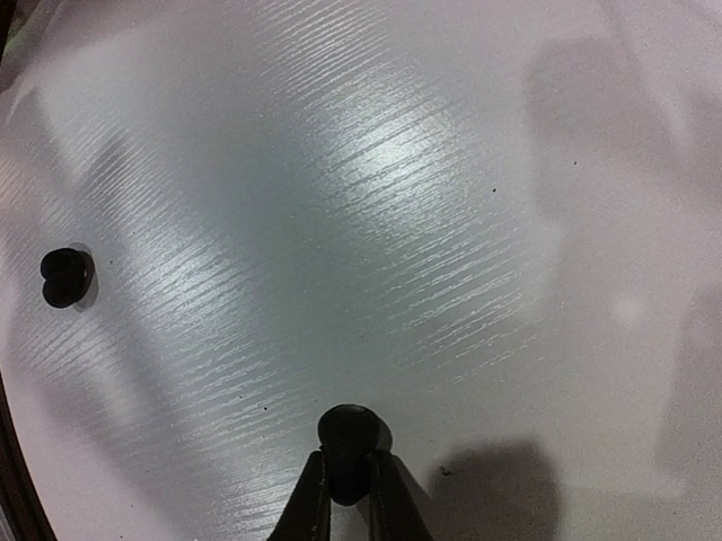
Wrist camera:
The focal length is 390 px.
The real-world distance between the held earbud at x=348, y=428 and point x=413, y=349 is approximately 3 cm.
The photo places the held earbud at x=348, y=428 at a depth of 9 cm.
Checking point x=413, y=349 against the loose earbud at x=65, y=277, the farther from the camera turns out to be the loose earbud at x=65, y=277.
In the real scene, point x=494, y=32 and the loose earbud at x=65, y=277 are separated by 19 cm, point to point.
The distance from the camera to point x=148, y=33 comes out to 15 cm.
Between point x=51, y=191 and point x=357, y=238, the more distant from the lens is point x=51, y=191.
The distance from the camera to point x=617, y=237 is 9 cm.
